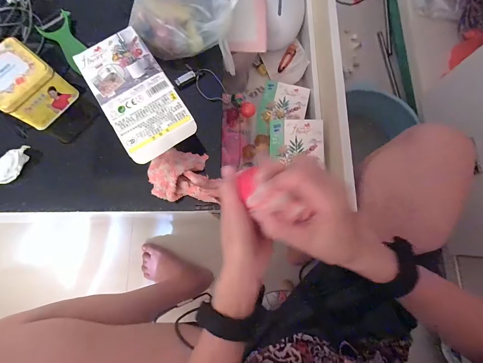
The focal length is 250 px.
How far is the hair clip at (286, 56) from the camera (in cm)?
58.9
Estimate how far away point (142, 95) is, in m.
0.349
